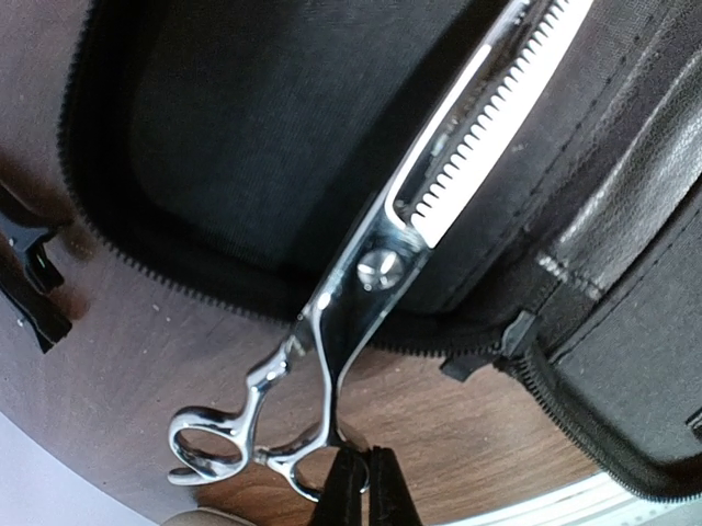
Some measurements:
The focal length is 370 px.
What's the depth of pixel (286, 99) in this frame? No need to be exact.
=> 7 centimeters.
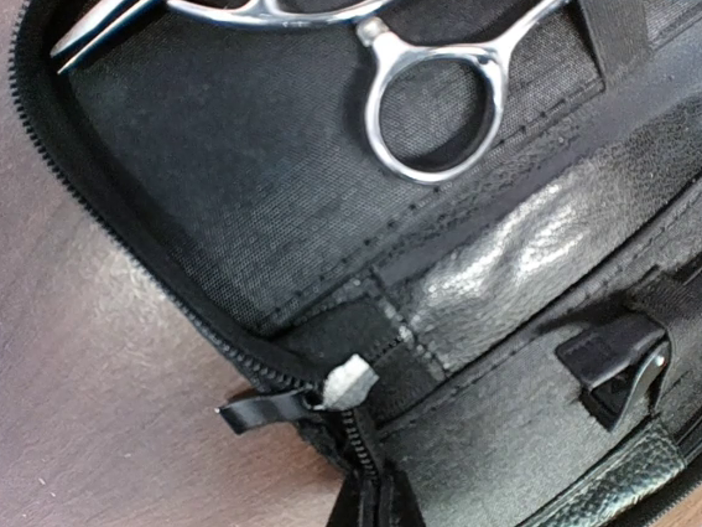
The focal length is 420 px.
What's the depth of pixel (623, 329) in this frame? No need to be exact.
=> 8 centimeters.
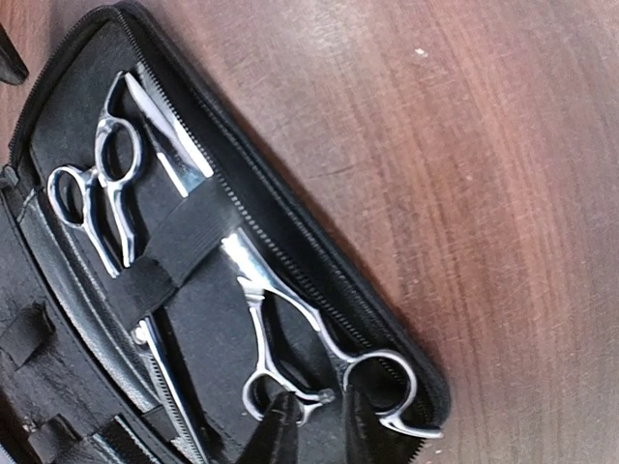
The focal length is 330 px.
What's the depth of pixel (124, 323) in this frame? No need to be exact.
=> 11 centimeters.
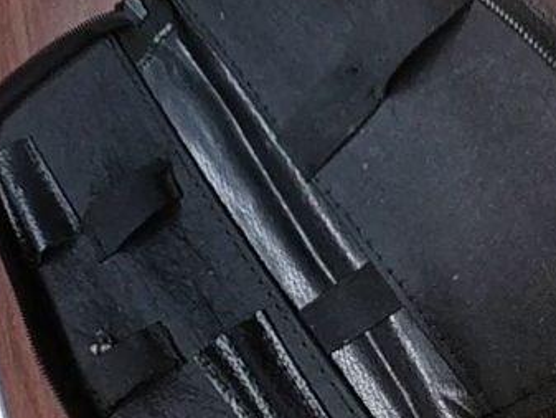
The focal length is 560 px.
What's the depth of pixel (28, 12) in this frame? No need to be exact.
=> 25 centimeters.
